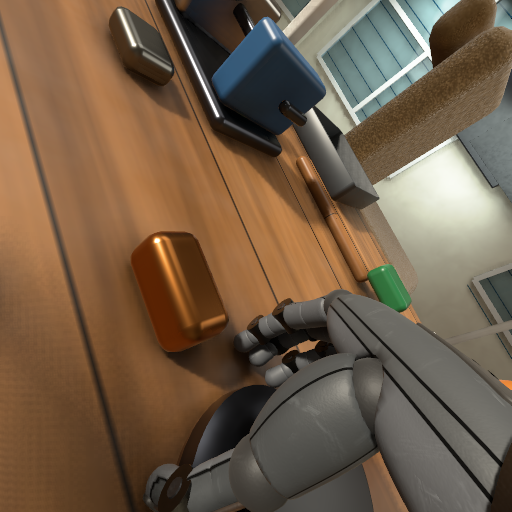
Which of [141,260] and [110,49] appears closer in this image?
[141,260]

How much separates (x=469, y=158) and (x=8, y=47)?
463.4cm

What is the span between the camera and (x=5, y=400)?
0.090m

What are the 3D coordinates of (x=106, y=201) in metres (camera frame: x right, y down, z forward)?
(-0.077, -0.028, 0.152)

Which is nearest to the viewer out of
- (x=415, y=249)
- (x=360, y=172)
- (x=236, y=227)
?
(x=236, y=227)

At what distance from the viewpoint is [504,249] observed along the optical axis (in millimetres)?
3529

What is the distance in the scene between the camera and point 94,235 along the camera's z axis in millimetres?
138

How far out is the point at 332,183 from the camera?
0.486m

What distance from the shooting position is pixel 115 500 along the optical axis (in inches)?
3.91

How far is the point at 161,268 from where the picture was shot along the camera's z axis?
0.129 metres

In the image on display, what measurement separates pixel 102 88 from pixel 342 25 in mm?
5661

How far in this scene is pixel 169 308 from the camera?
0.413 ft

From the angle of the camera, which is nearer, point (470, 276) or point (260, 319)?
point (260, 319)

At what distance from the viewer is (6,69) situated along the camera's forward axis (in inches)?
5.67

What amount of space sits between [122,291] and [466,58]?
53.22 inches

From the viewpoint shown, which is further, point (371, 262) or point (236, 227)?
point (371, 262)

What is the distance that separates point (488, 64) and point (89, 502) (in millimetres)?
1417

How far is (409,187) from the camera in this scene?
4.070 m

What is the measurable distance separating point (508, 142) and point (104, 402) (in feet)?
14.922

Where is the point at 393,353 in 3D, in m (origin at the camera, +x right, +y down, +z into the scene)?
(0.034, 0.024, 0.073)

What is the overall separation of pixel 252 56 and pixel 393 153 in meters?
1.272

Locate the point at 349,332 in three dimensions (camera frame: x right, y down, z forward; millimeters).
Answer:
(29, 23, 91)

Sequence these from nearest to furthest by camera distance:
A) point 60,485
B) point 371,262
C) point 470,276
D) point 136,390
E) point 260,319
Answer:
point 60,485
point 136,390
point 260,319
point 371,262
point 470,276
